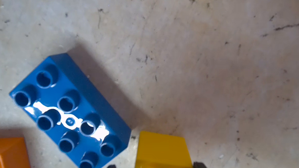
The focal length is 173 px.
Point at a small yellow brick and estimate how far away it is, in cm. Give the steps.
Position in the image: (161, 158)
Edges: (136, 158), (192, 167)
Size in pixels = √((192 - 136)² + (167 - 158)²) = 57 px
True size ≈ 2.9 cm
Distance = focal length · true size / size in pixels = 173 · 2.9 / 57 = 8.8 cm
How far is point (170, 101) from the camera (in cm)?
11.6
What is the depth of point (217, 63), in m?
0.111
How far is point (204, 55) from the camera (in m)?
0.110
